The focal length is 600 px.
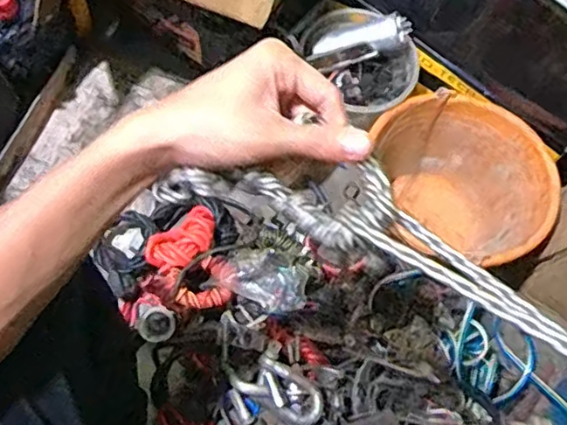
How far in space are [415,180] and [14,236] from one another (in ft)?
2.438

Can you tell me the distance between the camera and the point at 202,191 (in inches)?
14.07

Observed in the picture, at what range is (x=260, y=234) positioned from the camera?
83.6 centimetres

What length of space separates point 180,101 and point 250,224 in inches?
22.18

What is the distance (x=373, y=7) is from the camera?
2.876 ft

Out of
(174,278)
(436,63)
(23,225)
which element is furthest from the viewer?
(436,63)

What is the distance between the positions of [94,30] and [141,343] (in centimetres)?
54.4

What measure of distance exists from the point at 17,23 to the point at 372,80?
503mm

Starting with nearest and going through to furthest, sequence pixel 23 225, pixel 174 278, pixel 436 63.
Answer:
1. pixel 23 225
2. pixel 174 278
3. pixel 436 63

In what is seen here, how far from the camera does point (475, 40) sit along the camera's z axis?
2.790 ft

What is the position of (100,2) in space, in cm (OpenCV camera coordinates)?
(-30.8, -35.3, 97.5)

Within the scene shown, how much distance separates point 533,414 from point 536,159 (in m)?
0.353

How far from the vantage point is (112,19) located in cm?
100.6

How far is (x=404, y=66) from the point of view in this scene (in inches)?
34.17

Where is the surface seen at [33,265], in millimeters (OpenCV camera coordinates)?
(-149, 32, 348)

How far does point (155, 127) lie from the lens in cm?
33.9

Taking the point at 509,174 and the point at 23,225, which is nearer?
the point at 23,225

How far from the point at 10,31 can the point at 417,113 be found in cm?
57.7

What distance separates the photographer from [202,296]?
2.581ft

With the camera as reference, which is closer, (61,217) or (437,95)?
(61,217)

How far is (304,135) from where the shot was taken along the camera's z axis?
1.092 ft

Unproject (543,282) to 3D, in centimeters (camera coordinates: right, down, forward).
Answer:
(36.0, 9.7, 85.1)
